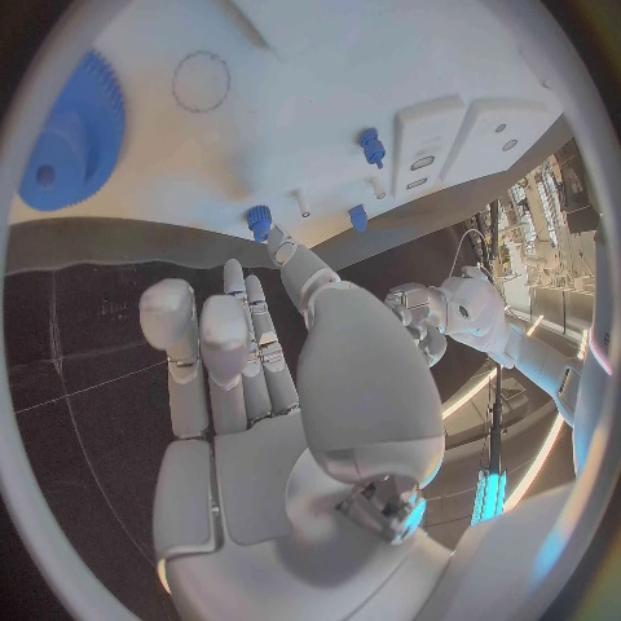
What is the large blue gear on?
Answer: On the white board.
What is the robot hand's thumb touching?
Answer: The thumb tip appears to be touching a small blue ridged knob on the white board.
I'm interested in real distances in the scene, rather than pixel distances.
Any idea how far pixel [189, 176] is from pixel [212, 202]? No need to be exact. Reply in plain English.
Answer: distance from pixel [189, 176] to pixel [212, 202] is roughly 32 mm
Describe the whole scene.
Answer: A grey robot hand reaches toward a white board fitted with blue parts, white pegs and pale plates. A second robot hand and arm are visible on the right. Behind them are a dark floor or surface, bright light strips and a cluttered room.
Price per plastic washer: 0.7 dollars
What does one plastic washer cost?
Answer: One plastic washer costs 0.7 dollars.
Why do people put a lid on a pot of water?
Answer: A lid traps heat, so the water boils faster.
what is distance of the small blue peg at [259, 220] to the camera
No need to be exact. Reply in plain English.
Answer: Along the camera's viewing axis, the small blue peg at [259, 220] is 140 mm out.
Is pixel [242, 144] or is pixel [456, 383] the farther one from the camera? Reply in plain English.
Answer: Of pixel [242, 144] and pixel [456, 383], the one with the larger depth is pixel [456, 383].
Tell me the distance between the small blue peg at [259, 220] and pixel [242, 144]. No need to be exact. Reply in plain English.
Answer: As the crow flies, the small blue peg at [259, 220] to pixel [242, 144] is 64 mm.
